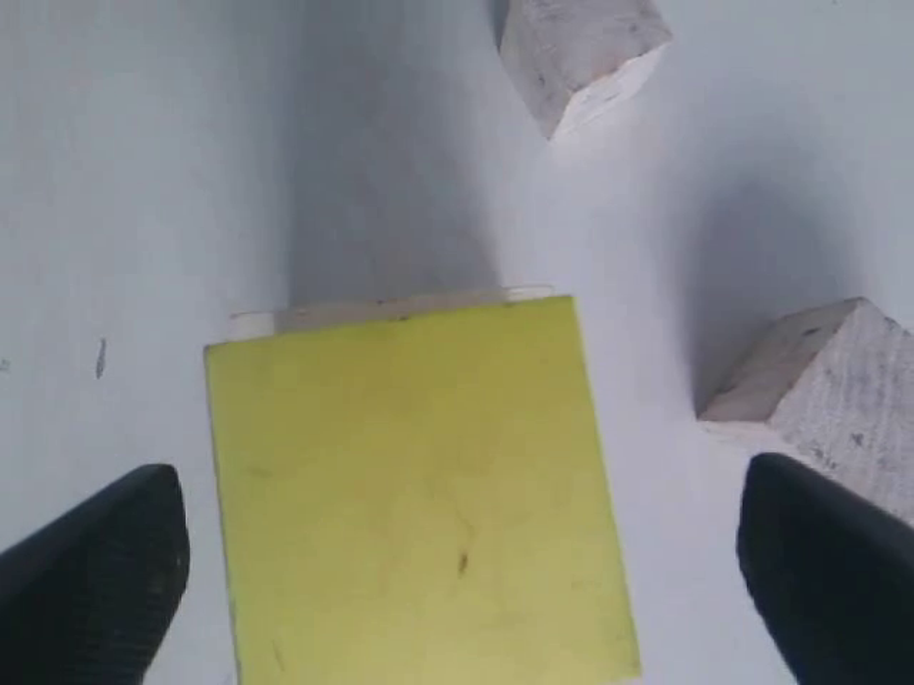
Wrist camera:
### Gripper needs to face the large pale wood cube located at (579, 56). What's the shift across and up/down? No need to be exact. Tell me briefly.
You'd go 41 millimetres to the right and 73 millimetres up.

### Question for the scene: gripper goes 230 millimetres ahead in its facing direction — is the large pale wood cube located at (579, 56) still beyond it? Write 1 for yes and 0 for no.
0

